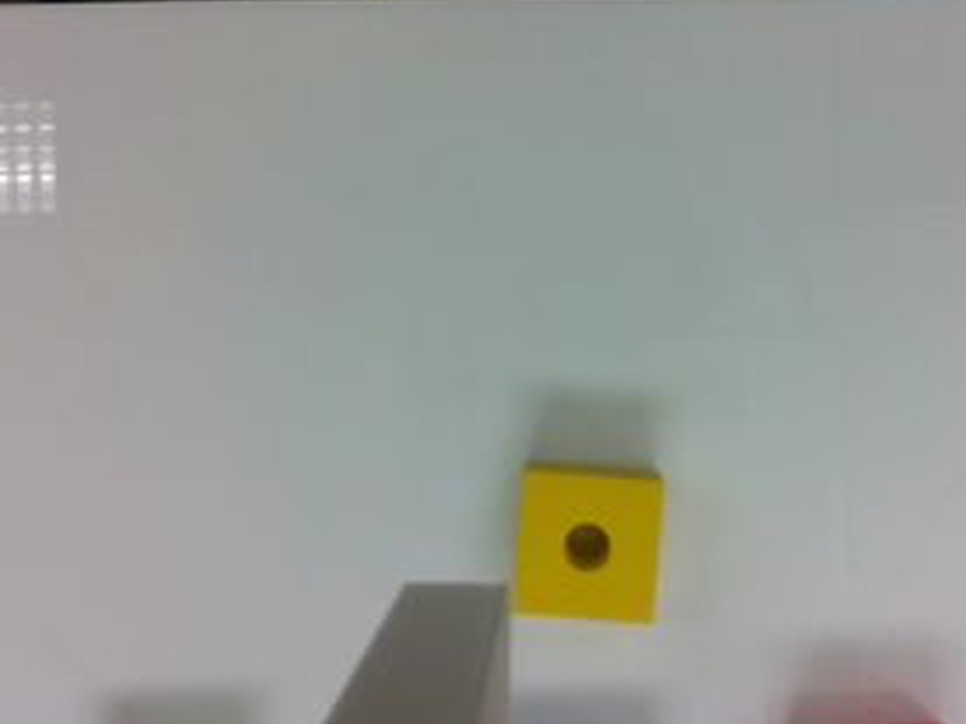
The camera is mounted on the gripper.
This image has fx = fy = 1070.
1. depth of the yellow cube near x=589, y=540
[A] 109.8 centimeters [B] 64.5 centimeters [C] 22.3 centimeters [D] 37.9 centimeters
D
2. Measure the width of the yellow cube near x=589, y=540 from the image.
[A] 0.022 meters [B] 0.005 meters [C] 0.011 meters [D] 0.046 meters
D
